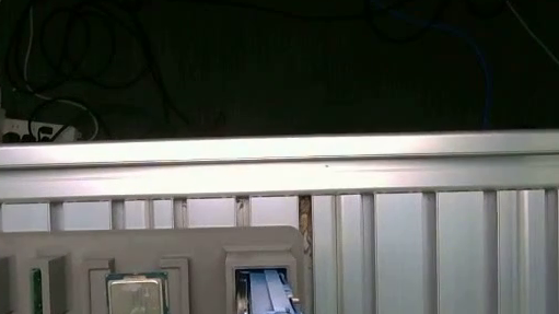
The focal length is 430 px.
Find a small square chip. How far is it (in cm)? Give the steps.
Location: (137, 295)
Edge pixels: (108, 305), (166, 302)
Apparent size = √((166 - 108)² + (305 - 302)²) = 58 px
Actual size ≈ 3.5 cm
Depth = focal length · actual size / apparent size = 430 · 3.5 / 58 = 25.9 cm
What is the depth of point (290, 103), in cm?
110.1
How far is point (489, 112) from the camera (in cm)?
111.2
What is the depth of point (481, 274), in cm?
27.8
